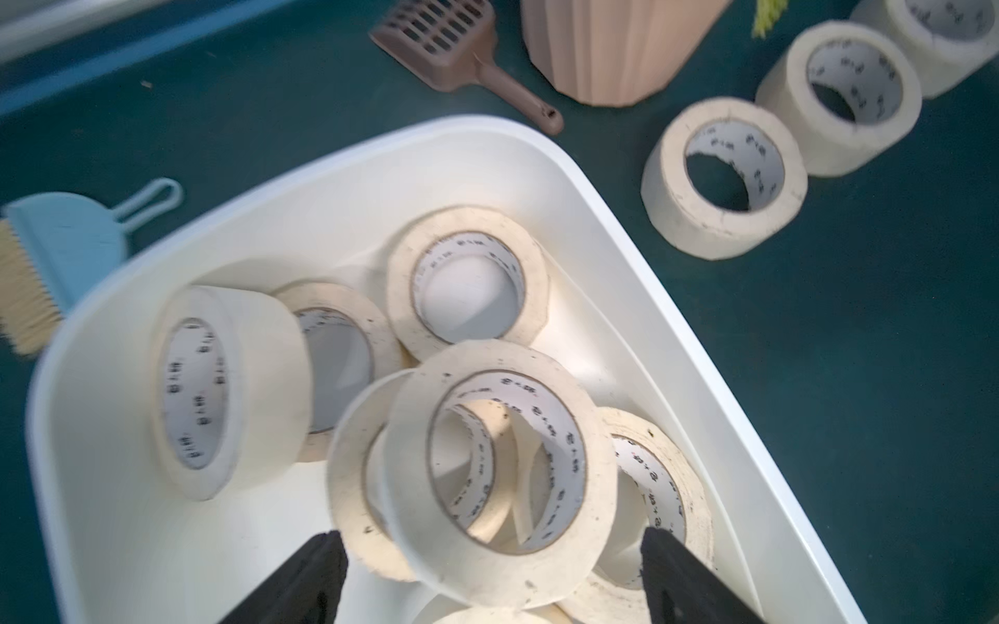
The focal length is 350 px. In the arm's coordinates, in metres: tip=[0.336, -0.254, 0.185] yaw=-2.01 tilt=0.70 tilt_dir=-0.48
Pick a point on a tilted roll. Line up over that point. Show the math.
Tilted roll: pixel (499, 475)
Going straight down, the gripper lands at: (489, 459)
Error right in the picture ≈ 0.006 m
Error up in the picture ≈ -0.008 m
Picture right, in the arm's axes = (cos(yaw), sin(yaw)) = (cos(-2.01), sin(-2.01)) = (-0.425, -0.905)
Picture up, in the arm's axes = (-sin(yaw), cos(yaw)) = (0.905, -0.425)
Move = error right × picture right + error up × picture up = 0.006 × (-0.425, -0.905) + (-0.008) × (0.905, -0.425) = (-0.010, -0.002) m
Target = tip + move = (0.336, -0.254) + (-0.010, -0.002) = (0.326, -0.256) m
Distance to move = √((-0.010)² + (-0.002)²) = 0.010 m
Lined up before the move (within 0.02 m)? 0.010 < 0.02, so yes
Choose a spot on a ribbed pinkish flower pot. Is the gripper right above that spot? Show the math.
Ribbed pinkish flower pot: pixel (606, 48)
Going straight down, the gripper lands at: (489, 459)
Error right in the picture ≈ 0.086 m
Error up in the picture ≈ 0.270 m
Picture right, in the arm's axes = (cos(yaw), sin(yaw)) = (cos(-2.01), sin(-2.01)) = (-0.425, -0.905)
Picture up, in the arm's axes = (-sin(yaw), cos(yaw)) = (0.905, -0.425)
Move = error right × picture right + error up × picture up = 0.086 × (-0.425, -0.905) + 0.270 × (0.905, -0.425) = (0.208, -0.193) m
Target = tip + move = (0.336, -0.254) + (0.208, -0.193) = (0.544, -0.447) m
Distance to move = √(0.208² + (-0.193)²) = 0.284 m
Lined up (within 0.02 m)? 0.284 ≥ 0.02, so no
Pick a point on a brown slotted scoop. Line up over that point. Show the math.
Brown slotted scoop: pixel (453, 43)
Going straight down, the gripper lands at: (489, 459)
Error right in the picture ≈ -0.030 m
Error up in the picture ≈ 0.315 m
Picture right, in the arm's axes = (cos(yaw), sin(yaw)) = (cos(-2.01), sin(-2.01)) = (-0.425, -0.905)
Picture up, in the arm's axes = (-sin(yaw), cos(yaw)) = (0.905, -0.425)
Move = error right × picture right + error up × picture up = -0.030 × (-0.425, -0.905) + 0.315 × (0.905, -0.425) = (0.298, -0.107) m
Target = tip + move = (0.336, -0.254) + (0.298, -0.107) = (0.634, -0.361) m
Distance to move = √(0.298² + (-0.107)²) = 0.317 m
Lined up before the move (within 0.02 m)? 0.317 ≥ 0.02, so no
